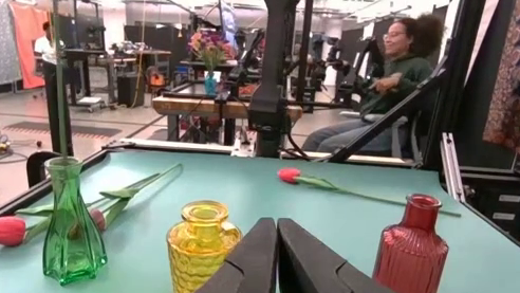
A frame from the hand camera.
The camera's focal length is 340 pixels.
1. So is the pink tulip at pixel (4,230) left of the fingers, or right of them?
left
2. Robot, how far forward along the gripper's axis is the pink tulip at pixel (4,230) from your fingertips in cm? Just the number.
26.7
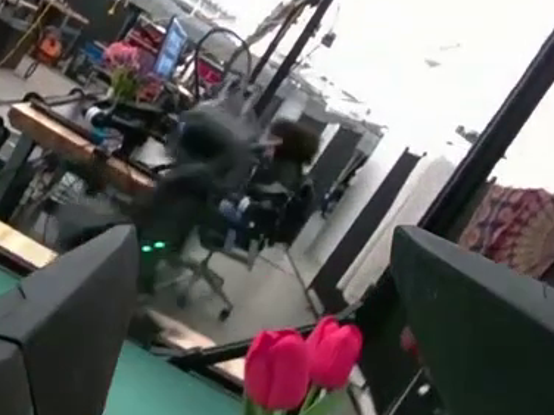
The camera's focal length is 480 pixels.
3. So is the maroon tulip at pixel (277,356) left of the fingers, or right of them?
right
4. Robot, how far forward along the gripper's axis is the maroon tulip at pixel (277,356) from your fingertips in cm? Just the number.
11.0
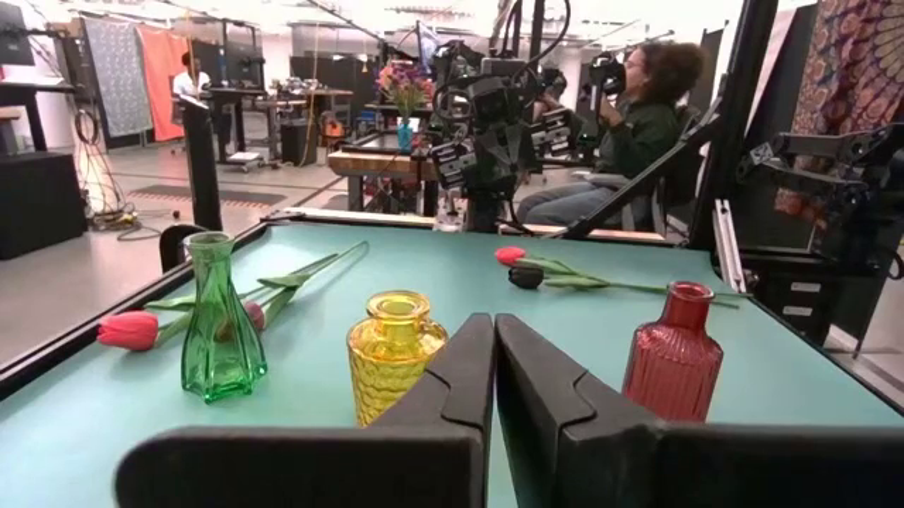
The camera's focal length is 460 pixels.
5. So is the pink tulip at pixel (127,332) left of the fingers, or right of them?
left
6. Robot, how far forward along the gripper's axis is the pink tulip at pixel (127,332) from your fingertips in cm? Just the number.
26.5
